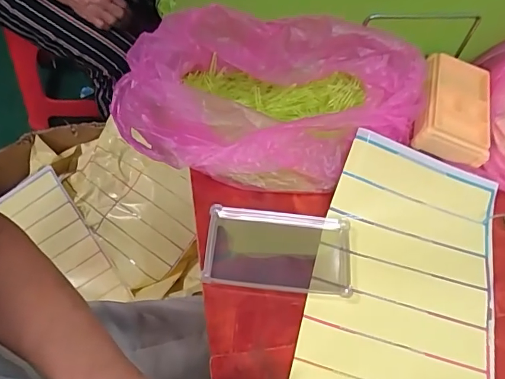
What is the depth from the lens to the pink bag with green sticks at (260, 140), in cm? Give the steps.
Edges: (116, 85), (417, 117)
Real size parallel to the image plane ≈ 32.4 cm
Apparent size = √((417 − 116)² + (117 − 85)²) = 303 px
Focal length ≈ 440 px
Distance = focal length × real size ÷ apparent size = 440 × 32.4 ÷ 303 = 47.0 cm
